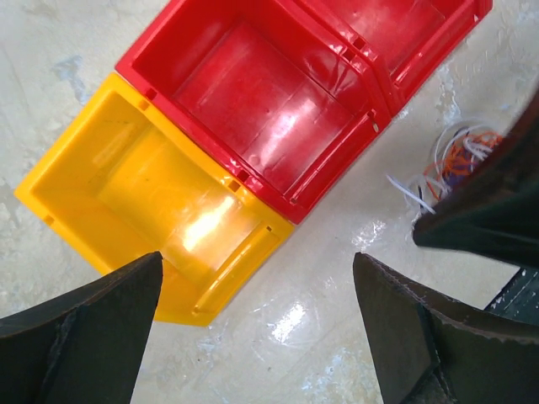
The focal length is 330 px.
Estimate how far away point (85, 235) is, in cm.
25.0
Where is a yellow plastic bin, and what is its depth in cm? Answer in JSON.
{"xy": [124, 187], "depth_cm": 31.4}
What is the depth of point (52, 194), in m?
0.25
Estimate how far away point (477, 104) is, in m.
0.30
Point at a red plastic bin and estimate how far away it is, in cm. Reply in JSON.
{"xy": [266, 90], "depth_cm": 30.6}
